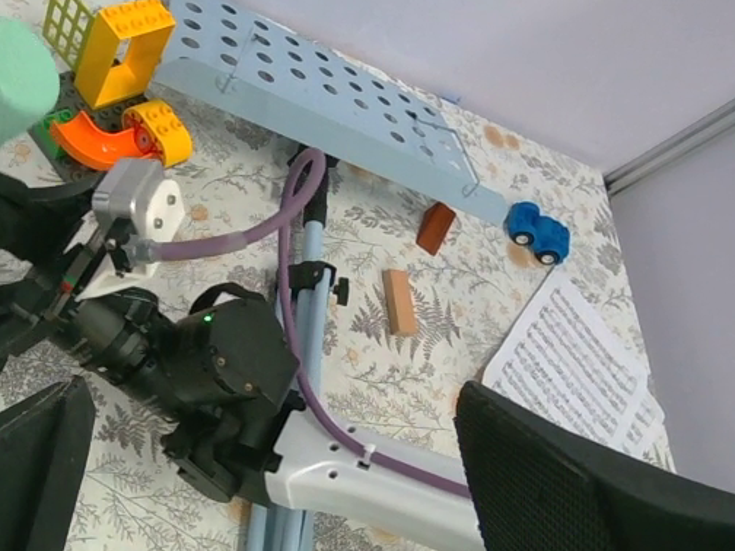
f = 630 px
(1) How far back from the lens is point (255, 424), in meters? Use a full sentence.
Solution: The distance from the camera to point (255, 424) is 0.392m.
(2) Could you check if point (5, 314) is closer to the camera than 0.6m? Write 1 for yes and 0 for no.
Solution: 1
